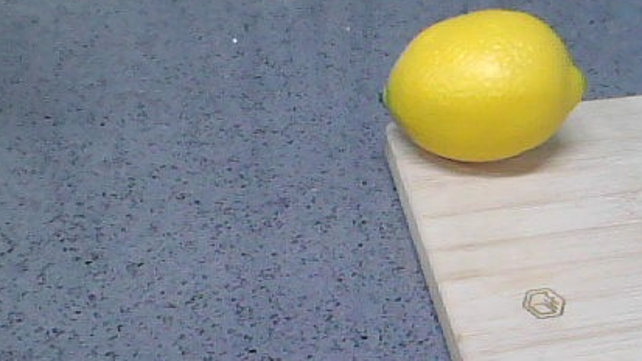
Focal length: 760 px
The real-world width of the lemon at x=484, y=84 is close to 7.8 centimeters.
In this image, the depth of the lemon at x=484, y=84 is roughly 32.5 centimeters.
